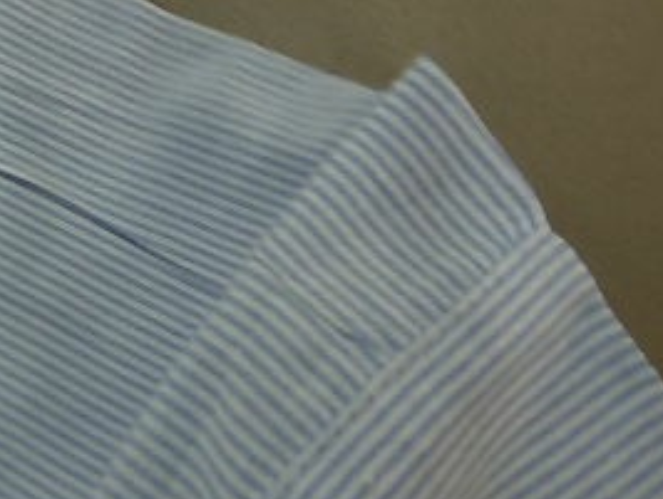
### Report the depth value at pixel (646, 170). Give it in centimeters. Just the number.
24.5

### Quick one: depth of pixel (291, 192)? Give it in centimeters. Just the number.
24.1

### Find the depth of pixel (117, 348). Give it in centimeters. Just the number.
22.9

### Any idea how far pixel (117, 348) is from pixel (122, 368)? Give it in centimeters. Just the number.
0.4

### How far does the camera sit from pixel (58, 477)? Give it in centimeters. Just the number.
22.1

